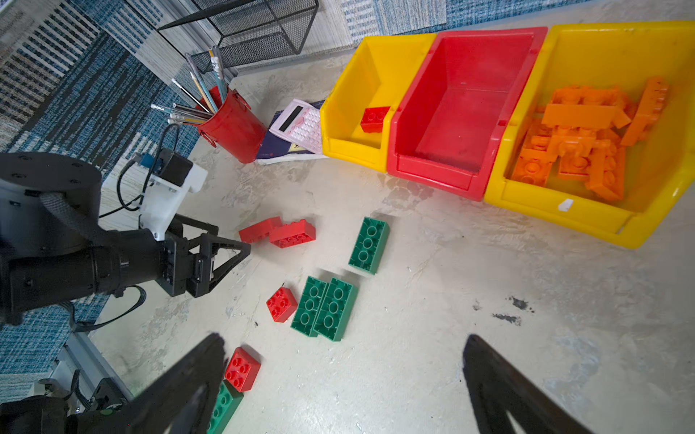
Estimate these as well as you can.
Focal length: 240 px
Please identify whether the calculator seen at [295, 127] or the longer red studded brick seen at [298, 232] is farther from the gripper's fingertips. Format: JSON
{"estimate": "calculator"}
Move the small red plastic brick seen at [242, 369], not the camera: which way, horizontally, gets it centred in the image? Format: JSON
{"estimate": "right"}
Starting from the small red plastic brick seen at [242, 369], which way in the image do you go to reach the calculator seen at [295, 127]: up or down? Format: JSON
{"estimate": "up"}
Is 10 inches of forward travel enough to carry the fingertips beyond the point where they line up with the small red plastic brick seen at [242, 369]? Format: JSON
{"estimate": true}
